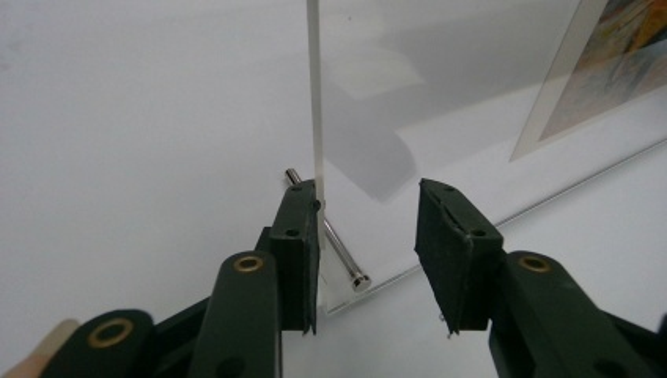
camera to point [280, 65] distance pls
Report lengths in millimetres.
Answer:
224
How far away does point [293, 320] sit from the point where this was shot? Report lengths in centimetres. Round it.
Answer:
8
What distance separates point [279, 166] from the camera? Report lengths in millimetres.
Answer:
176
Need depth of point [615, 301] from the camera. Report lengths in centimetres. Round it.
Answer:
15
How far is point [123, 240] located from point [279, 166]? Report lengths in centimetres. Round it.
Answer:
8
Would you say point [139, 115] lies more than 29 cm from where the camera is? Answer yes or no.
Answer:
No.
